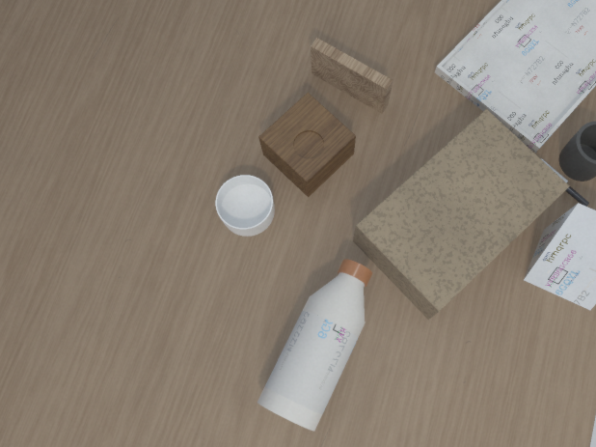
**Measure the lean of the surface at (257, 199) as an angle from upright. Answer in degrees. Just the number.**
90

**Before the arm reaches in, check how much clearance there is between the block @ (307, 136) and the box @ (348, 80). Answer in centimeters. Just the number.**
4.0

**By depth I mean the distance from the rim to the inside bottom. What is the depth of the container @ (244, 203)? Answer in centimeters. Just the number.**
2.0

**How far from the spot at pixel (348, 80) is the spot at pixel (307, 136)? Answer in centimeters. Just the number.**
7.9

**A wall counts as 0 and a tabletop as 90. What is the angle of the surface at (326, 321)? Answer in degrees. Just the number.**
84

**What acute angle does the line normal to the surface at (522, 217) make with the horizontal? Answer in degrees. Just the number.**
90

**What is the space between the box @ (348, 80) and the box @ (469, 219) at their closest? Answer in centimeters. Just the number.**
8.0

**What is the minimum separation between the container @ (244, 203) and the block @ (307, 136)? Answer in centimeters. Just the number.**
2.5

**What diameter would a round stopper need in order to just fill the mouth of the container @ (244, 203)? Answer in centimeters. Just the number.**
5.2

